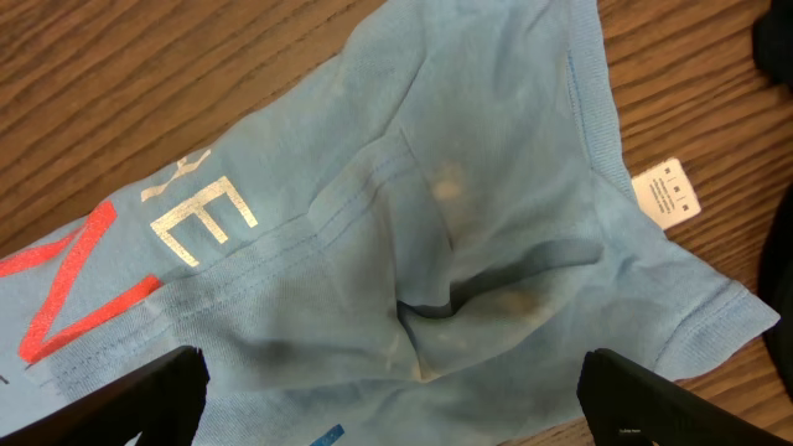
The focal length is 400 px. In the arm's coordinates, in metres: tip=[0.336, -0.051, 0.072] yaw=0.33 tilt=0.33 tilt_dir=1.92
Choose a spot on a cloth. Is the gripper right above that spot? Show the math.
Cloth: pixel (394, 253)
Where the gripper would land: (394, 295)
Offset right in the image ≈ -0.001 m
Offset up in the image ≈ 0.016 m
Image right, in the arm's axes = (cos(yaw), sin(yaw)) = (cos(0.33), sin(0.33)) = (0.946, 0.324)
Image up, in the arm's axes = (-sin(yaw), cos(yaw)) = (-0.324, 0.946)
Move = offset right × image right + offset up × image up = -0.001 × (0.946, 0.324) + 0.016 × (-0.324, 0.946) = (-0.006, 0.015) m
Target = tip + move = (0.336, -0.051) + (-0.006, 0.015) = (0.330, -0.036) m
Length of the move = √((-0.006)² + 0.015²) = 0.016 m
Lined up (within 0.02 m)? 0.016 < 0.02, so yes
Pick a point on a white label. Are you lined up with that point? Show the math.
White label: pixel (662, 185)
Where the gripper would land: (394, 295)
Offset right in the image ≈ 0.113 m
Offset up in the image ≈ 0.043 m
Image right, in the arm's axes = (cos(yaw), sin(yaw)) = (cos(0.33), sin(0.33)) = (0.946, 0.324)
Image up, in the arm's axes = (-sin(yaw), cos(yaw)) = (-0.324, 0.946)
Move = offset right × image right + offset up × image up = 0.113 × (0.946, 0.324) + 0.043 × (-0.324, 0.946) = (0.093, 0.077) m
Target = tip + move = (0.336, -0.051) + (0.093, 0.077) = (0.429, 0.026) m
Length of the move = √(0.093² + 0.077²) = 0.121 m
Lined up (within 0.02 m)? 0.121 ≥ 0.02, so no
